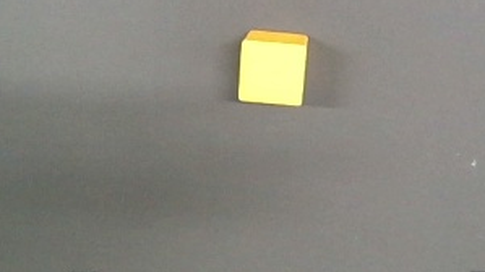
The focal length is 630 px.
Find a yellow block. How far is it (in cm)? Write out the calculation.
Pixel: (271, 78)
Edges: (241, 65), (304, 70)
Size in pixels = √((304 - 241)² + (70 - 65)²) = 63 px
Actual size ≈ 5.0 cm
Distance from the camera = focal length × actual size / size in pixels = 630 × 5.0 / 63 = 50.0 cm
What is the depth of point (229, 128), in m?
0.56
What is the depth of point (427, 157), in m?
0.56
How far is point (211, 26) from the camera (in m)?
0.54
